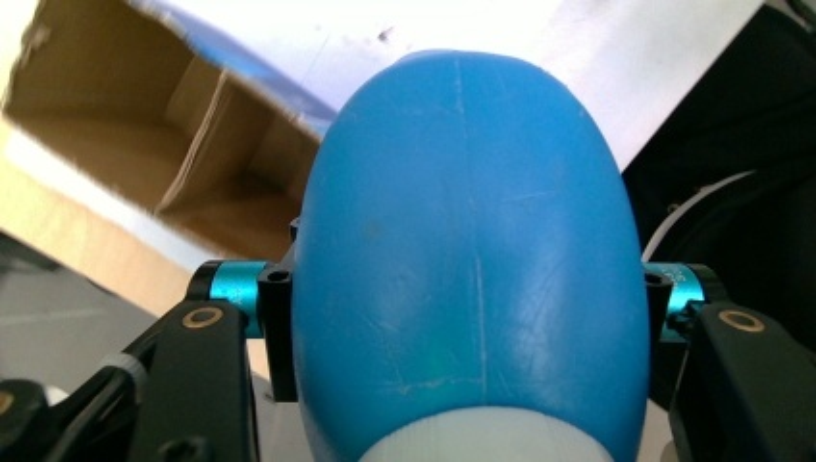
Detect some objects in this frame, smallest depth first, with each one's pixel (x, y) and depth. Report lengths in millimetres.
1. cardboard box: [116, 91]; 316 mm
2. white paper sheet: [630, 62]; 376 mm

